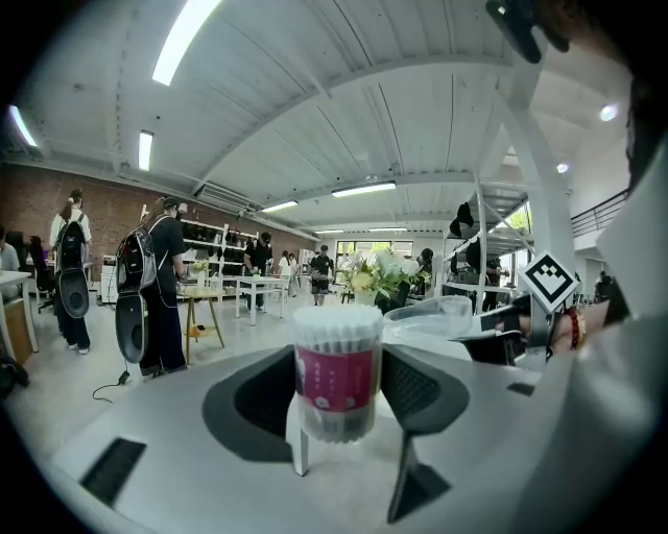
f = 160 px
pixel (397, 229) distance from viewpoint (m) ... 4.53
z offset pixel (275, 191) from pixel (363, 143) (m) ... 1.66
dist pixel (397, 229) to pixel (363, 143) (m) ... 3.11
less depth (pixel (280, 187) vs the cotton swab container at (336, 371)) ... cotton swab container at (336, 371)
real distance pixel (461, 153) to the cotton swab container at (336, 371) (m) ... 2.94
